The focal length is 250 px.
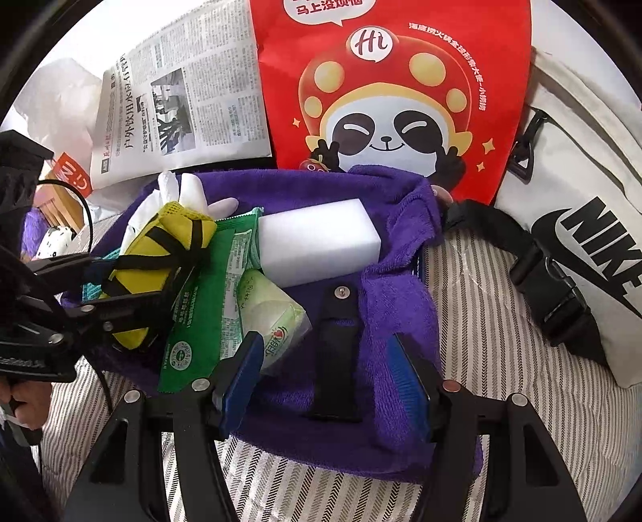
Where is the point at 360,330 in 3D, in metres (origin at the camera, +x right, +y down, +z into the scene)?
(0.021, 0.035, 0.149)

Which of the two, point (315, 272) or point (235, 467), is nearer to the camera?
point (235, 467)

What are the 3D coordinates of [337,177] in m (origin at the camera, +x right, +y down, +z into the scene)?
(0.010, -0.084, 0.207)

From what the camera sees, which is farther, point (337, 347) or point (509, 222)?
point (509, 222)

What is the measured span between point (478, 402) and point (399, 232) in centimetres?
12.4

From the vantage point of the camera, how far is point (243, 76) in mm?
167

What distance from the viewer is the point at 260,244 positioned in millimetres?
162

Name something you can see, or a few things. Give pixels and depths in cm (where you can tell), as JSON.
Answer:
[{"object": "white Nike bag", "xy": [582, 225]}, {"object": "tissue pack", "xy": [272, 317], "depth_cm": 13.1}, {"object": "black strap", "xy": [335, 345], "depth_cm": 14.4}, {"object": "white sponge block", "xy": [316, 241], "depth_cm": 16.0}, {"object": "green packet", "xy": [200, 313], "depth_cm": 12.6}, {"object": "striped cover", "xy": [481, 361], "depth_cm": 13.3}]

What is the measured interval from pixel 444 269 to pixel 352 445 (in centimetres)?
14.7

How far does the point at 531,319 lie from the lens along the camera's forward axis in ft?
0.477

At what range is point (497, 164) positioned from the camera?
16.2cm

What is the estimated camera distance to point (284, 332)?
126mm

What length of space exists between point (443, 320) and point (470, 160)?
0.138 metres

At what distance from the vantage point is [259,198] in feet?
0.768

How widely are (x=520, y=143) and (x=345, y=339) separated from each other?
21.1 cm

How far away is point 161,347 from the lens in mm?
121

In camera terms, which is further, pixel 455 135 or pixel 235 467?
pixel 455 135

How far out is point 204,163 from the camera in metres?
0.245
